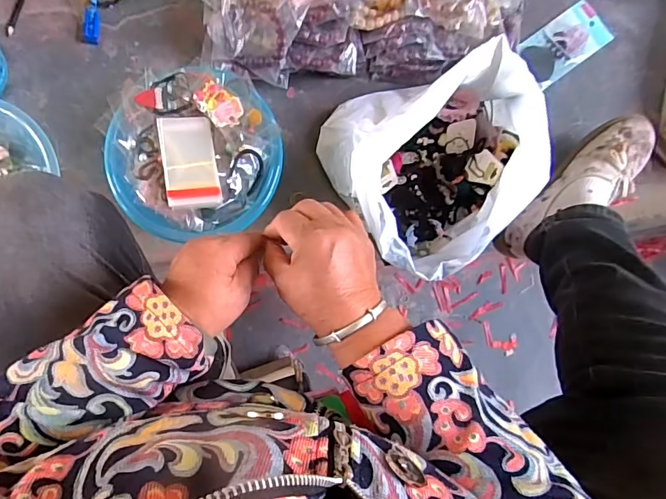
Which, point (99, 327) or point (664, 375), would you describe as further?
point (664, 375)

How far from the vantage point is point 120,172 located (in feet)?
1.91

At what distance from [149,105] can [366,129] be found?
28.1cm

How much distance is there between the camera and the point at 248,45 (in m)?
0.65

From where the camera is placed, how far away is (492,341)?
0.88 m

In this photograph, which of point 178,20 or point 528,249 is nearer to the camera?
point 528,249

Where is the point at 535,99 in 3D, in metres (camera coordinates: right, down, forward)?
(0.234, -0.170, 0.598)

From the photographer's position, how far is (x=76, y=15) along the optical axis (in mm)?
681

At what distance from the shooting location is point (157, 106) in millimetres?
589

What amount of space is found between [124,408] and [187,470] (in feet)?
0.40

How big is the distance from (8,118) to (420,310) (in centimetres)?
72.5

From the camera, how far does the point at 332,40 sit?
66.4 cm

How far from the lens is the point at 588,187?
63.9 centimetres

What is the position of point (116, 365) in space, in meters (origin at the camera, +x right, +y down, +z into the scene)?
(-0.150, 0.081, 0.290)

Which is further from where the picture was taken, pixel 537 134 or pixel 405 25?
pixel 405 25

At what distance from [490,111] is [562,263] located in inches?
9.29

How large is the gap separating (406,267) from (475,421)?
28.9cm

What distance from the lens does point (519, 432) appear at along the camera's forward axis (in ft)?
1.06

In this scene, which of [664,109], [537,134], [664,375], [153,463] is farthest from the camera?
[664,109]

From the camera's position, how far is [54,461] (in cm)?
20.2

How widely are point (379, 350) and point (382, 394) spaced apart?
0.102ft

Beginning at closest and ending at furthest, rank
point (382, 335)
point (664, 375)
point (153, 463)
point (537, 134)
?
point (153, 463) → point (382, 335) → point (664, 375) → point (537, 134)

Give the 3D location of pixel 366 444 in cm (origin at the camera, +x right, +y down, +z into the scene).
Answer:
(1.7, 10.5, 23.4)
